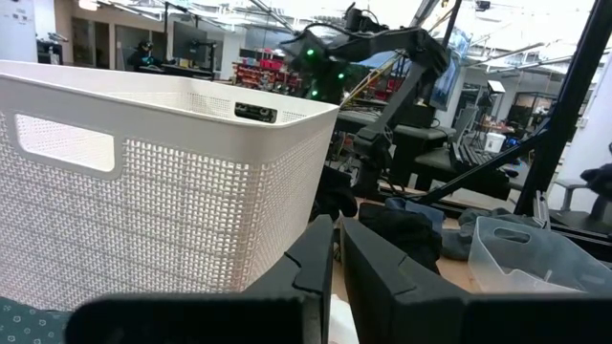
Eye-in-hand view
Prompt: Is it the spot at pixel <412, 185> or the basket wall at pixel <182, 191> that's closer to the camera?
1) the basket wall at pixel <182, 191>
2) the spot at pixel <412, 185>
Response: 1)

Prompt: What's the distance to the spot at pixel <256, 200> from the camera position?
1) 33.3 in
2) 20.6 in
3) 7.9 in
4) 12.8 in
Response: 3)

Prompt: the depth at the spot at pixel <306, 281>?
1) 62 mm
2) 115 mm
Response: 1)

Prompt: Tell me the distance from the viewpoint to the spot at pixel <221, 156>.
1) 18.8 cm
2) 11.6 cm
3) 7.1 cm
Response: 1)

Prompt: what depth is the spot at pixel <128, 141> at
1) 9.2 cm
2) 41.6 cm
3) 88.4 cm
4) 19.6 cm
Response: 4)

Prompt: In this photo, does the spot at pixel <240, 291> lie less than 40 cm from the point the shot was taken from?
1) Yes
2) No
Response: 1)

